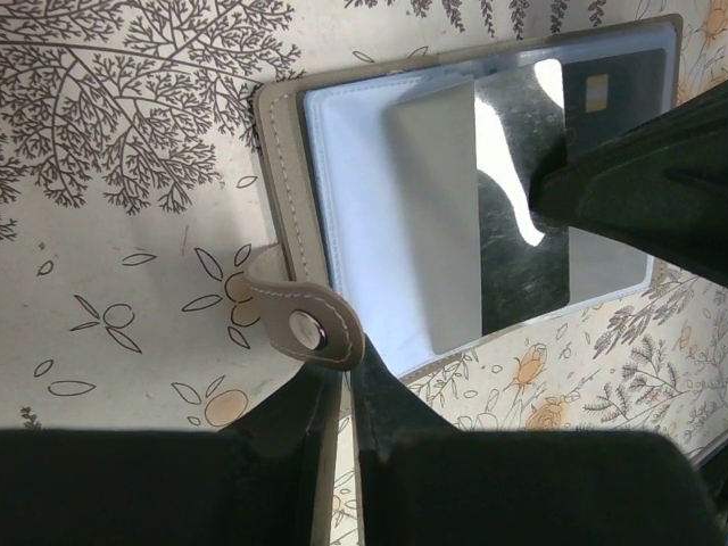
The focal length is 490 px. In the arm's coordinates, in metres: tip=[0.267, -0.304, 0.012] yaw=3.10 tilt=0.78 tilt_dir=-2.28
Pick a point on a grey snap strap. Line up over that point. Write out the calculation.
Grey snap strap: at (307, 324)
Spot straight below the gripper: (337, 333)
Gap right in the picture: about -0.021 m
Gap up in the picture: about 0.015 m
Picture right, in the arm's axes = (cos(yaw), sin(yaw)) = (cos(3.10), sin(3.10)) = (-0.999, 0.042)
Picture up, in the arm's axes = (-sin(yaw), cos(yaw)) = (-0.042, -0.999)
Move = gap right * picture right + gap up * picture up = -0.021 * (-0.999, 0.042) + 0.015 * (-0.042, -0.999) = (0.020, -0.016) m
New position = tip + move = (0.267, -0.304) + (0.020, -0.016) = (0.287, -0.320) m
Distance to move = sqrt(0.020^2 + (-0.016)^2) = 0.026 m
Lined up before the move (within 0.02 m)? 0.026 >= 0.02, so no
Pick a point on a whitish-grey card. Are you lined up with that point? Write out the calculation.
Whitish-grey card: at (438, 216)
Spot straight below the gripper: (337, 333)
Gap right in the picture: about 0.028 m
Gap up in the picture: about 0.037 m
Picture right, in the arm's axes = (cos(yaw), sin(yaw)) = (cos(3.10), sin(3.10)) = (-0.999, 0.042)
Picture up, in the arm's axes = (-sin(yaw), cos(yaw)) = (-0.042, -0.999)
Move = gap right * picture right + gap up * picture up = 0.028 * (-0.999, 0.042) + 0.037 * (-0.042, -0.999) = (-0.030, -0.036) m
New position = tip + move = (0.267, -0.304) + (-0.030, -0.036) = (0.237, -0.340) m
Distance to move = sqrt((-0.030)^2 + (-0.036)^2) = 0.047 m
Lined up (within 0.02 m)? 0.047 >= 0.02, so no
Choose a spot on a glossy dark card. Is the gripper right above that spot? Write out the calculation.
Glossy dark card: at (518, 245)
Spot straight below the gripper: (337, 333)
Gap right in the picture: about 0.060 m
Gap up in the picture: about 0.026 m
Picture right, in the arm's axes = (cos(yaw), sin(yaw)) = (cos(3.10), sin(3.10)) = (-0.999, 0.042)
Picture up, in the arm's axes = (-sin(yaw), cos(yaw)) = (-0.042, -0.999)
Move = gap right * picture right + gap up * picture up = 0.060 * (-0.999, 0.042) + 0.026 * (-0.042, -0.999) = (-0.061, -0.023) m
New position = tip + move = (0.267, -0.304) + (-0.061, -0.023) = (0.206, -0.327) m
Distance to move = sqrt((-0.061)^2 + (-0.023)^2) = 0.065 m
Lined up (within 0.02 m)? 0.065 >= 0.02, so no
